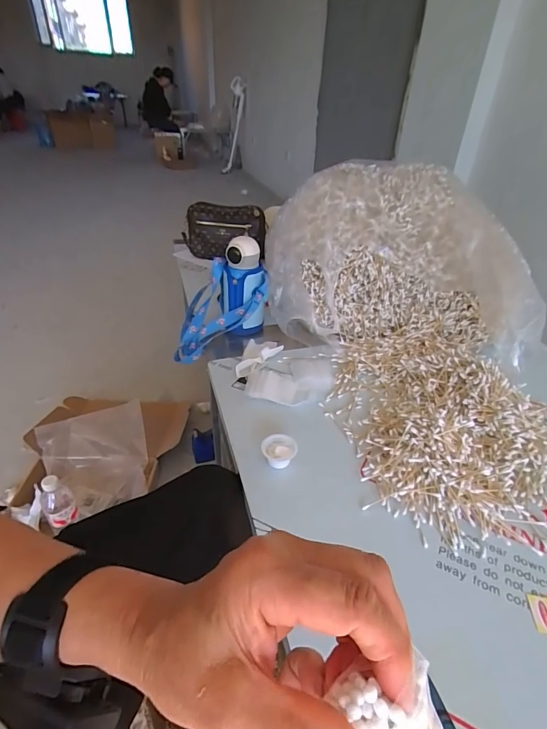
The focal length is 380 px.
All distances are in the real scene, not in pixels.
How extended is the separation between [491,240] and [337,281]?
1.109ft

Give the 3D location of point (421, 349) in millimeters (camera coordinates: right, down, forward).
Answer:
(318, -34, 817)

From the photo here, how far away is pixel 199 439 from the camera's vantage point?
3.679 feet

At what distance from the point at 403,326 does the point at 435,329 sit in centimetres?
6.8

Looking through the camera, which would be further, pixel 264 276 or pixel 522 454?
pixel 264 276

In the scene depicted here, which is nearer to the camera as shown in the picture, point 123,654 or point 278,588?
point 278,588

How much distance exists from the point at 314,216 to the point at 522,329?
1.531ft

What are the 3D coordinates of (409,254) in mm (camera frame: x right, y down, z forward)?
(289, -235, 811)

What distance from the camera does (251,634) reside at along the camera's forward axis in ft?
0.487

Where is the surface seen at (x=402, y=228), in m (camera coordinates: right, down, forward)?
(0.279, -0.296, 0.828)

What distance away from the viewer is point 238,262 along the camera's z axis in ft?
2.635

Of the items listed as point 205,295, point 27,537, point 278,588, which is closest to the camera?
point 278,588

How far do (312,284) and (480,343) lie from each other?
0.383 metres

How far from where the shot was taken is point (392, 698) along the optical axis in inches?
5.46

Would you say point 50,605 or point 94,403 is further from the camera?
point 94,403

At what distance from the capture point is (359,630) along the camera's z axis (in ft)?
0.467

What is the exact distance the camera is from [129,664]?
6.71 inches

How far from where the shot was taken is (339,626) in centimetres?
14.3

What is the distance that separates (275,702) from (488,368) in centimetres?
68.9

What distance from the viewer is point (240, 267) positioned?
0.812 m

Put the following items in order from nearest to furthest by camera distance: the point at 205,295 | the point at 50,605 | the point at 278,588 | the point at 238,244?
1. the point at 278,588
2. the point at 50,605
3. the point at 238,244
4. the point at 205,295

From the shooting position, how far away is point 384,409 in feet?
2.203

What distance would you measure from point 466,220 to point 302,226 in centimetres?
35.1
